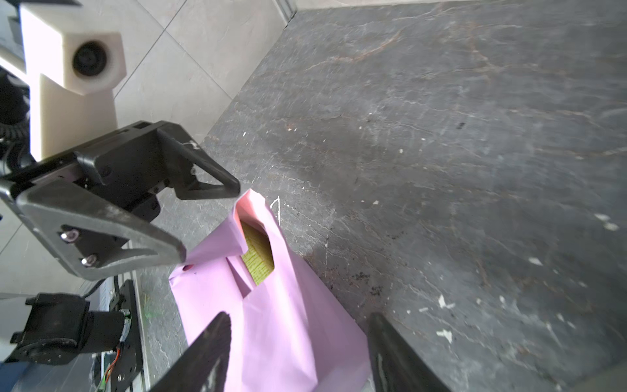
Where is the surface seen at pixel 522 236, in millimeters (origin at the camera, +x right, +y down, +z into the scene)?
(188, 32, 185)

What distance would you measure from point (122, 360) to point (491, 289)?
55.0cm

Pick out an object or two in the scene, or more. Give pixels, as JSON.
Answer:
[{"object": "paper", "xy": [288, 322]}]

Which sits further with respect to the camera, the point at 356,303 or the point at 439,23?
the point at 439,23

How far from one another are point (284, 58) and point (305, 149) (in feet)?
0.914

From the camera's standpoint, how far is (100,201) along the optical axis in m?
0.128

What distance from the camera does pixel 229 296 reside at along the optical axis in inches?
5.83

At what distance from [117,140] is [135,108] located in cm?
48.4

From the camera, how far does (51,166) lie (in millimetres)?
139

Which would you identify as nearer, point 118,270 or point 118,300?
point 118,270

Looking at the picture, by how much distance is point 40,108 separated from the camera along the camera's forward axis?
125 mm

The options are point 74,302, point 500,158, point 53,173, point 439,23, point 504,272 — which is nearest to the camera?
point 53,173

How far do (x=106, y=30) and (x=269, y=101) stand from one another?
376mm

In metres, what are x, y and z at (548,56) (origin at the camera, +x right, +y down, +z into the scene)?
(0.255, -0.135, 0.226)

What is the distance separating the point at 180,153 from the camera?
183 mm

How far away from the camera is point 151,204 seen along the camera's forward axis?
0.630ft

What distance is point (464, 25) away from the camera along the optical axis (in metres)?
0.292

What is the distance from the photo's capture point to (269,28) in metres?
0.627
